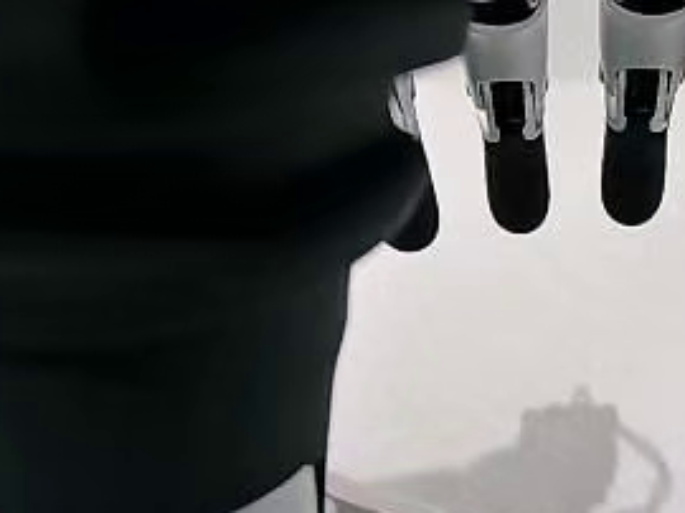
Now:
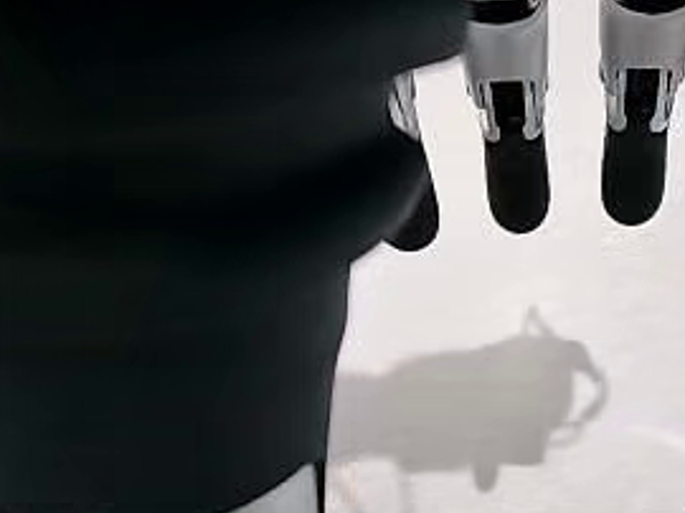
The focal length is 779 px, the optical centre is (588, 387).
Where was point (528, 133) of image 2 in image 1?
on the gripper
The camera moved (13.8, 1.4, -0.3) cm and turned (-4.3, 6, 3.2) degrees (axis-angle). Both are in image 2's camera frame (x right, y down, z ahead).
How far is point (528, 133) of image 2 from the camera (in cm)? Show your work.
Same point in image 1: it moves with the camera, so can't triangulate
Estimated depth ≈ 14.3 cm
